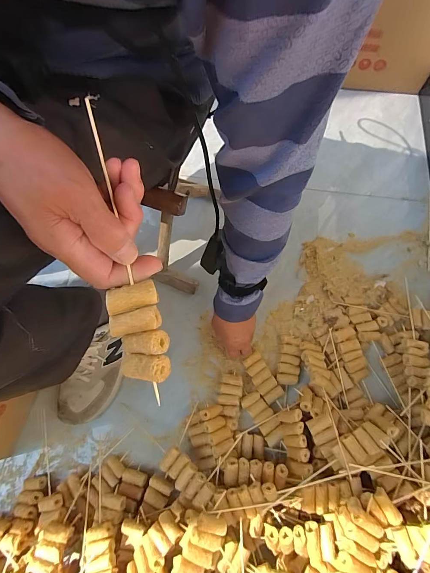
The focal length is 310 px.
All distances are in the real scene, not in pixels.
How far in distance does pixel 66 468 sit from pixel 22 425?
0.111 metres

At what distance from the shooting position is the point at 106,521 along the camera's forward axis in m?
0.448

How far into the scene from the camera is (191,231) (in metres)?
0.694

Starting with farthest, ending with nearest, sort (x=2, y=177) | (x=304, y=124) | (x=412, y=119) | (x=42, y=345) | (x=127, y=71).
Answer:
1. (x=412, y=119)
2. (x=42, y=345)
3. (x=127, y=71)
4. (x=304, y=124)
5. (x=2, y=177)

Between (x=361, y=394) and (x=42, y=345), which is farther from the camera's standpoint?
(x=361, y=394)

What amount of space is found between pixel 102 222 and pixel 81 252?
26mm

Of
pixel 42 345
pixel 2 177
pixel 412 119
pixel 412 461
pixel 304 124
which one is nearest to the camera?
pixel 2 177

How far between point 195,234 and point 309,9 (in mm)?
551

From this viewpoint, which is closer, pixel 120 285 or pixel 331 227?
pixel 120 285

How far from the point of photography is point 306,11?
152 millimetres

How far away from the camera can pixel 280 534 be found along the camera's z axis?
0.411 metres

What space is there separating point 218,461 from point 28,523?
1.003 ft

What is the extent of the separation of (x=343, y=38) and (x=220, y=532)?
0.521m

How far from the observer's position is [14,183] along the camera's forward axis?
17.4 centimetres

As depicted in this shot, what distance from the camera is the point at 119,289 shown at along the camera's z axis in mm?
227

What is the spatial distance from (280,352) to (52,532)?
0.444 meters

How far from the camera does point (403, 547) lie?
38.7cm

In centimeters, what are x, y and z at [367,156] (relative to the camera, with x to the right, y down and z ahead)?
(39.7, -33.8, 78.9)

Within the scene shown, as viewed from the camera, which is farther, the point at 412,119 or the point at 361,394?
the point at 412,119

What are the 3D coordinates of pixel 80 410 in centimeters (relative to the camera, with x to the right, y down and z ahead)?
(-23.2, 21.2, 53.1)

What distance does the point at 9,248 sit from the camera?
22.3cm

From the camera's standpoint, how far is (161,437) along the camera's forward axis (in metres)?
0.552

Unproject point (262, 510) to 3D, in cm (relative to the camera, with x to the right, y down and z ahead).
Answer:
(6.5, 31.0, 43.5)
